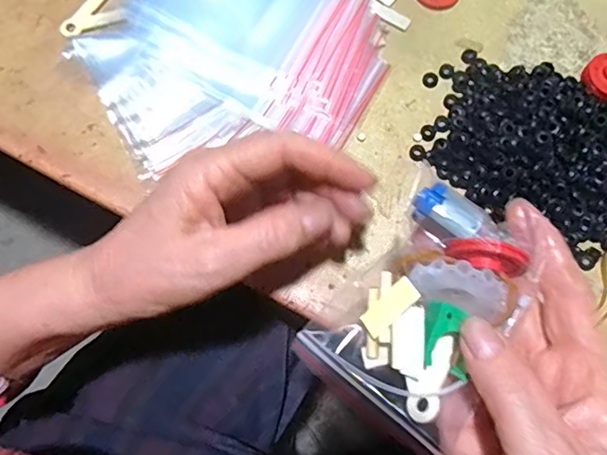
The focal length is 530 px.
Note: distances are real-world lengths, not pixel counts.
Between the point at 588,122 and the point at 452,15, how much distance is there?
0.114 meters

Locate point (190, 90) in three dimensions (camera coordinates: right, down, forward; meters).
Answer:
(-0.071, -0.086, 0.330)

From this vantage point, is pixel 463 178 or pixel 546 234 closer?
pixel 546 234

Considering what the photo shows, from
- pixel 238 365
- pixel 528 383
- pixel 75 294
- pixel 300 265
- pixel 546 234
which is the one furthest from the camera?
pixel 238 365

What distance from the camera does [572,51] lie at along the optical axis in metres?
0.343

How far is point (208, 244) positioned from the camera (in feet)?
0.780

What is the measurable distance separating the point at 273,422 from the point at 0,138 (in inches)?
11.59

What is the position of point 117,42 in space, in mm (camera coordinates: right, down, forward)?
(-117, -117, 332)

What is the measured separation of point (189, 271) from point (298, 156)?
71 mm

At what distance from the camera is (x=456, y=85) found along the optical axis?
0.337 metres

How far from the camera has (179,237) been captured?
23.7 centimetres

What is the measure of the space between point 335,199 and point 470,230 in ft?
0.238

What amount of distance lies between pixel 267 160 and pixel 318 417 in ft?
2.679

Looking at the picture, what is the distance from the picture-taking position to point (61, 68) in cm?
33.7

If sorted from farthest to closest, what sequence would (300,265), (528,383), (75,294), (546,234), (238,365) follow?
(238,365) → (300,265) → (75,294) → (546,234) → (528,383)

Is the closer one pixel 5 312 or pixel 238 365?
pixel 5 312

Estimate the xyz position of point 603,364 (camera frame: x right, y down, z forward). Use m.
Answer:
(0.115, 0.053, 0.202)

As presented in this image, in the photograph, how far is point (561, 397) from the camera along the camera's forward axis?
0.206 meters

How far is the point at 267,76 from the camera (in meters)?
0.333

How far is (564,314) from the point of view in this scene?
21.5 centimetres

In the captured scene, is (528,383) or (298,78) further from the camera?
(298,78)

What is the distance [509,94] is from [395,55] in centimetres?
7.8

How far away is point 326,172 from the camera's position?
245 mm
